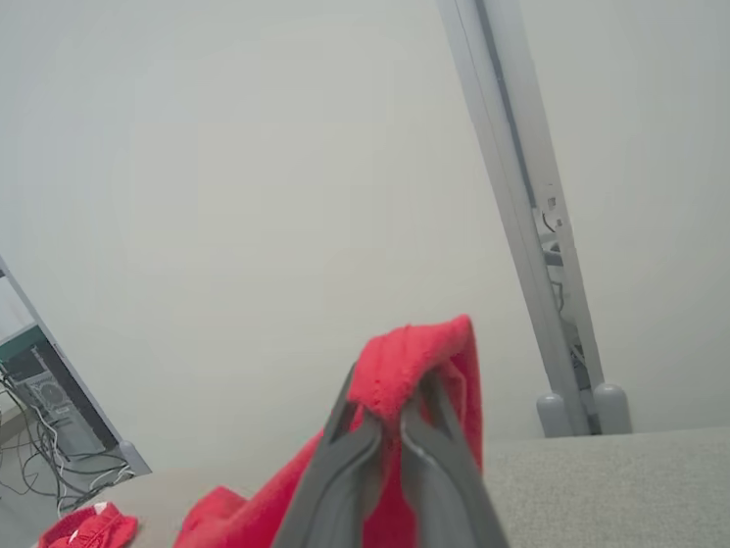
Estimate how far from the lens pixel (570,263) is. Roughly is fine.
0.54 m
Estimate how far from the lens pixel (247,41) is. Roughly is fine.
0.61 m
Estimate how far from the lens pixel (535,182) is. Roughly is fine.
0.54 m
Estimate how far from the lens pixel (205,121) is. Roughly is fine.
0.67 m
Estimate how far from the lens pixel (512,321) is. Roughly is fine.
0.58 m
Estimate how far from the lens pixel (680,384) is. Roughly is fine.
0.53 m
Give me the range from the camera to pixel (428,102). Roughly is fine.
0.55 m
